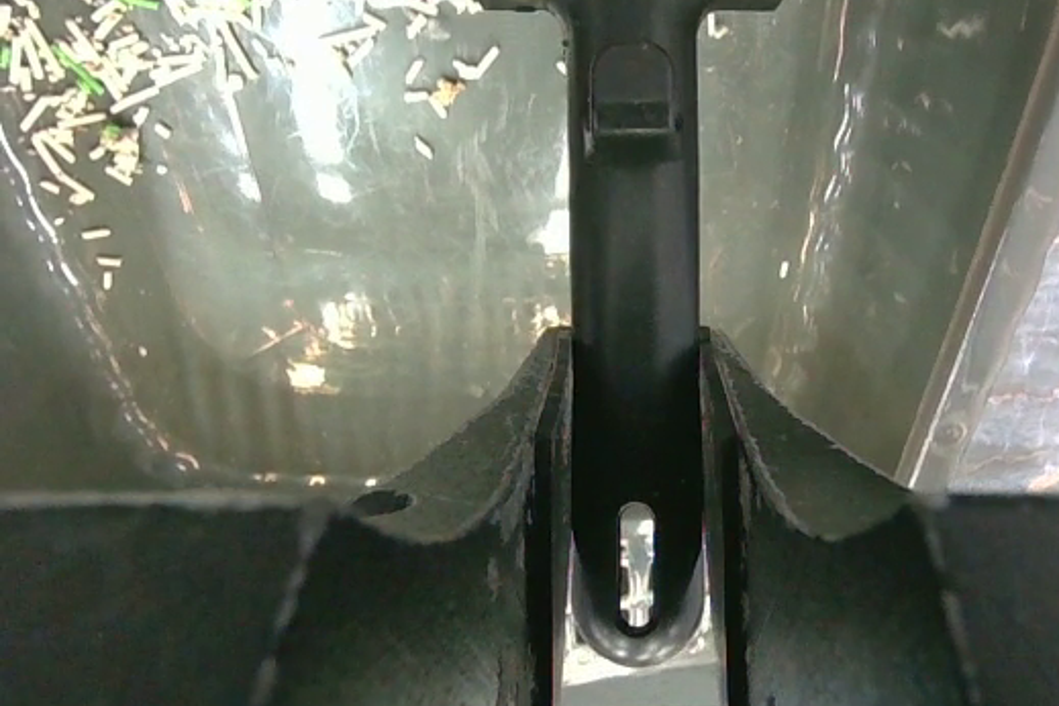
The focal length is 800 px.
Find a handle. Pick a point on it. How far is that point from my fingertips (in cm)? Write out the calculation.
Where the fingertips would meet: pixel (637, 350), depth ≈ 14.9 cm
Handle: pixel (637, 435), depth ≈ 12.7 cm
Ahead = object depth - fingertip depth = 12.7 - 14.9 = -2.2 cm
Right of the fingertips ≈ 0.0 cm
Down from the fingertips ≈ 1.1 cm
Straight-line distance = sqrt(ahead^2 + right^2 + down^2) = sqrt((-2.2)^2 + 0.0^2 + 1.1^2) = 2.5 cm
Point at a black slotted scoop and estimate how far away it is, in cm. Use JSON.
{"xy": [633, 11], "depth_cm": 13.2}
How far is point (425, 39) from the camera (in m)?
0.196
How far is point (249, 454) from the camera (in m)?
0.258
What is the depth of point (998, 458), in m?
0.312
